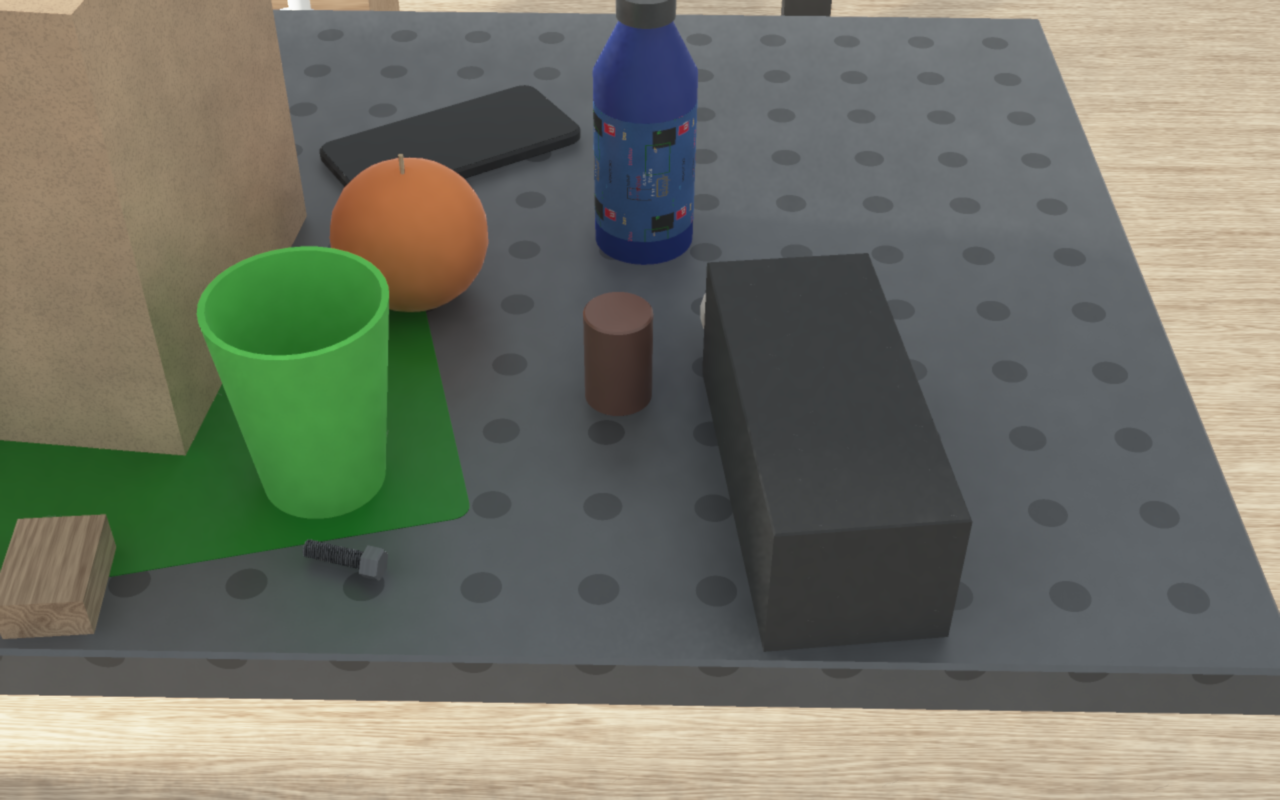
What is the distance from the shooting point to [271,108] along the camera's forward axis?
77.5 cm

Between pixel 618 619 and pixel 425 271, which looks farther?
pixel 425 271

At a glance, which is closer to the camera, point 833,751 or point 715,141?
point 715,141

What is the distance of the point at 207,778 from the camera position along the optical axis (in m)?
1.63

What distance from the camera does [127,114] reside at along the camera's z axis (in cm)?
60.6

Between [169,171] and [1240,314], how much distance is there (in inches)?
77.11

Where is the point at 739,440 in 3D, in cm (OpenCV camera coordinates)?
(4.2, 1.7, 63.5)

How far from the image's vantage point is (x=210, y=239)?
705 millimetres

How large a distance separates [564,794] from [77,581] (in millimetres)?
1074

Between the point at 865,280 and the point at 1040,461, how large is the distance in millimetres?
117

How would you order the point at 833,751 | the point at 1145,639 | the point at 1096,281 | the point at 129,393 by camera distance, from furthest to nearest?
1. the point at 833,751
2. the point at 1096,281
3. the point at 129,393
4. the point at 1145,639

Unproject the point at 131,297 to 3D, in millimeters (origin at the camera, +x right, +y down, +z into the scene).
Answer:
(-215, -43, 637)

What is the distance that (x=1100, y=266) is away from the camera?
0.81m

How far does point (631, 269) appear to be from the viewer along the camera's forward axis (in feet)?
2.66

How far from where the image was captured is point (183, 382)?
68.6 centimetres

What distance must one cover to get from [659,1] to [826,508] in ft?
0.94

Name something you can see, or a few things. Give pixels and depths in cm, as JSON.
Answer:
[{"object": "cup", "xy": [310, 396], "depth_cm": 60.8}, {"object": "box", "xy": [829, 455], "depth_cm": 59.8}]

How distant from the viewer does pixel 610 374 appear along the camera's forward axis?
2.301 feet
